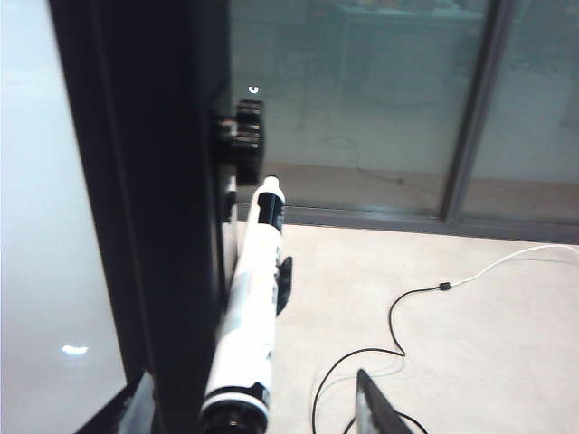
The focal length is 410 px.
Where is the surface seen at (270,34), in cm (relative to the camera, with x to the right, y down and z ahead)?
(-8.5, -64.2, 146.6)

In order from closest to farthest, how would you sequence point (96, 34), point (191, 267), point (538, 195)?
point (96, 34)
point (191, 267)
point (538, 195)

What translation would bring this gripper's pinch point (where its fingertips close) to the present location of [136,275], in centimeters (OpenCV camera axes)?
(-3.4, -2.1, 1.5)

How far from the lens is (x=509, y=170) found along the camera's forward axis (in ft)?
5.48

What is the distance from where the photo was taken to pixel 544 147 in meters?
1.61

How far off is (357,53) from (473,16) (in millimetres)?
399

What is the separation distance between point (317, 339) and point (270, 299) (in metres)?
1.17

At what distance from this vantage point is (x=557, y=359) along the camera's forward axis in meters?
1.21

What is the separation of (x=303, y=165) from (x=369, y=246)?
1.421 ft

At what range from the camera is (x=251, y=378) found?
9.8 cm

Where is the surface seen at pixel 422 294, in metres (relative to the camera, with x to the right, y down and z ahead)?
(0.448, 0.275, 1.440)

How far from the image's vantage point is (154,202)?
0.10 metres

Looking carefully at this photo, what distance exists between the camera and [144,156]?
0.302 ft

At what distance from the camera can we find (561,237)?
1.76 m

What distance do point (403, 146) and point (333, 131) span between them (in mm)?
291

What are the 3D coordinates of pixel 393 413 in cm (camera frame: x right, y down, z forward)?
(1.9, 3.9, 8.1)

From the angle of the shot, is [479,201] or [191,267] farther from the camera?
[479,201]

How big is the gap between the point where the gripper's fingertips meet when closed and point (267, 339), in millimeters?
16

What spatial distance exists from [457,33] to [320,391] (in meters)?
1.25

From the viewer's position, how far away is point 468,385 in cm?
111.7

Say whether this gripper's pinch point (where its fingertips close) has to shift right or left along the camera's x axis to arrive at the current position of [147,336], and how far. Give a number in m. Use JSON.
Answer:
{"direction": "left", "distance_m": 0.033}

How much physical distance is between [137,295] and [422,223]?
1.77 m

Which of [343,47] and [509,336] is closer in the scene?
[509,336]

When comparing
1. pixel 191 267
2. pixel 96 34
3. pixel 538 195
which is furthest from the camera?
pixel 538 195

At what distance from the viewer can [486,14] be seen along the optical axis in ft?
4.58

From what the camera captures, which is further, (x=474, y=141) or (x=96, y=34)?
(x=474, y=141)

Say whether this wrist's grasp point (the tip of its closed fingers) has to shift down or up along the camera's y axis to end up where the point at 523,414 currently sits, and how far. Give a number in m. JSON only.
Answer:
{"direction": "down", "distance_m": 0.468}
